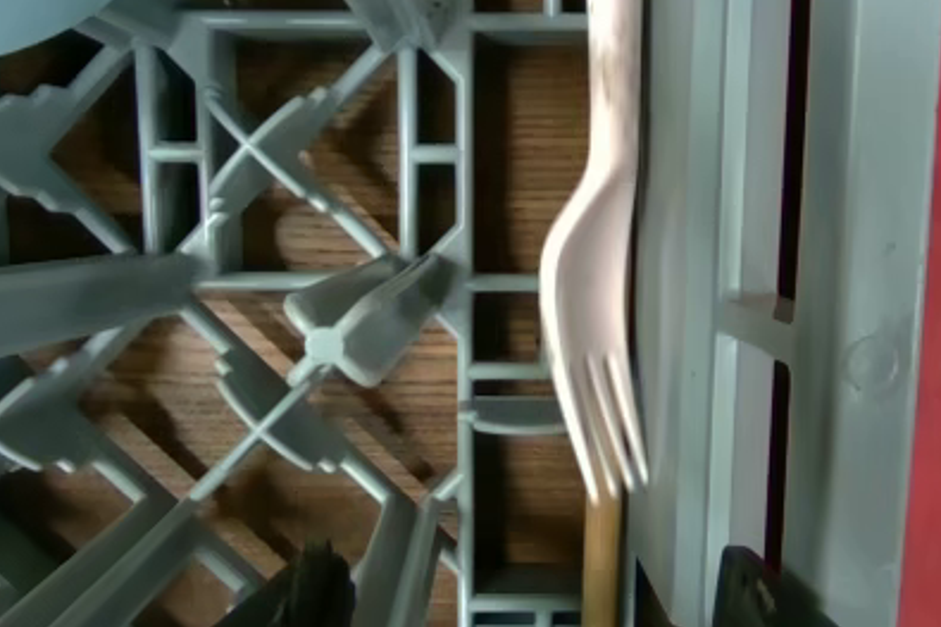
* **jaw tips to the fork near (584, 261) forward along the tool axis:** 2.1 inches
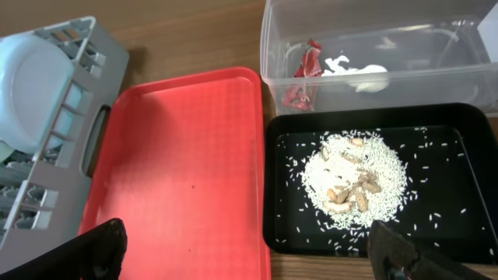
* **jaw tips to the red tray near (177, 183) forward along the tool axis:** 10.4 inches
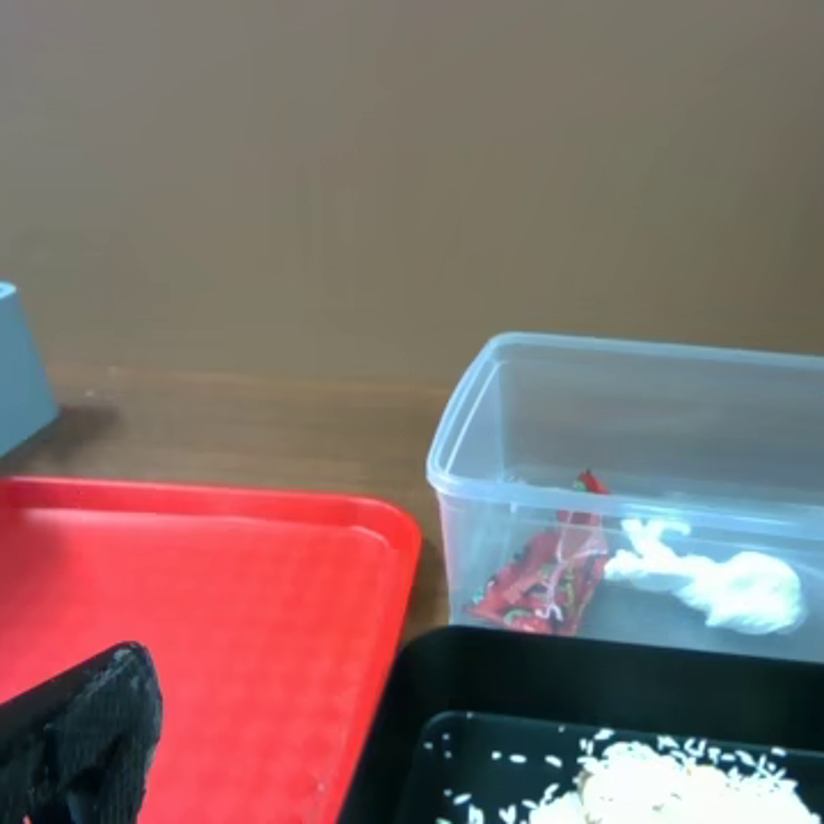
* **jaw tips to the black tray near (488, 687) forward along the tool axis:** 6.6 inches
